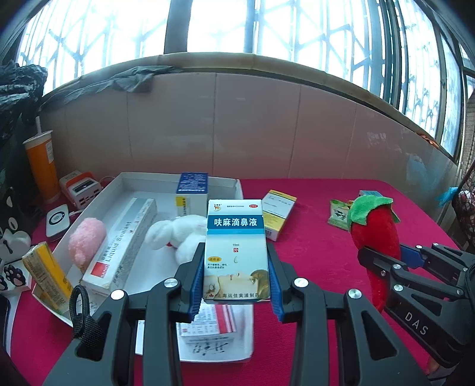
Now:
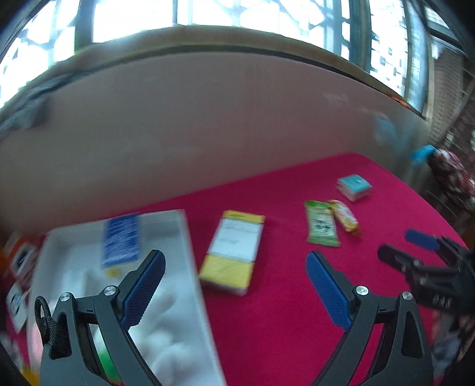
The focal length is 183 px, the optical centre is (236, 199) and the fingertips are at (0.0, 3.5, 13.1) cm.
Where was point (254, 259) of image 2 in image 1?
[286, 218]
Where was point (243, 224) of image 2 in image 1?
[282, 198]
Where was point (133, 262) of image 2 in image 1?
[202, 195]
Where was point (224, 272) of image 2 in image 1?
[265, 219]
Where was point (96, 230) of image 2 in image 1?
[161, 181]
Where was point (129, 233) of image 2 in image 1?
[200, 180]
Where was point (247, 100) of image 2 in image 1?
[298, 120]
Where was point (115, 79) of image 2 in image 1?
[204, 81]
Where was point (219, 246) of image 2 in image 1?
[263, 205]
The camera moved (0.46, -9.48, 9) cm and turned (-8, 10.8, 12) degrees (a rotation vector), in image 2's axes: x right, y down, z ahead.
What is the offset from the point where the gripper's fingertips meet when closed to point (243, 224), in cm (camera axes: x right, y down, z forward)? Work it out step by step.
Match in image 1: (282, 198)
Lens distortion: small
Corrected for the turn = (282, 198) rotated by (8, -10.8, -12) degrees = (243, 167)
Parallax in y = 167 - 224 = -57 px
Pixels from centre = 167 - 199 = -32 px
Depth = (focal length * move down - pixels from centre * move ahead) / parallax = (183 * (-9.48) - (-32) * 9) / (-57) = (-1734.84 - (-288)) / (-57) = -1446.84 / (-57) = 25.4 cm
Right of the camera = (x - centre x) * depth / focal length = (243 - 236) * 25.4 / 183 = 1.0 cm
Down from the camera = (y - centre y) * depth / focal length = (224 - 199) * 25.4 / 183 = 3.5 cm
From the fingertips = (right, down, depth) - fingertips = (1.0, 3.5, 25.4) - (0.0, 3.5, 13.1) = (1.0, 0.0, 12.3) cm
Between the fingers? no
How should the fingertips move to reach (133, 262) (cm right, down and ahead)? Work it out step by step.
Match in image 1: (202, 195)
Lens distortion: too large to triangulate
Depth: about 16.4 cm
Right of the camera: about -10.9 cm
Down from the camera: about 6.7 cm
From the fingertips = (right, down, depth) - fingertips = (-10.9, 6.7, 16.4) - (0.0, 3.5, 13.1) = (-10.9, 3.2, 3.3) cm
Between the fingers? no
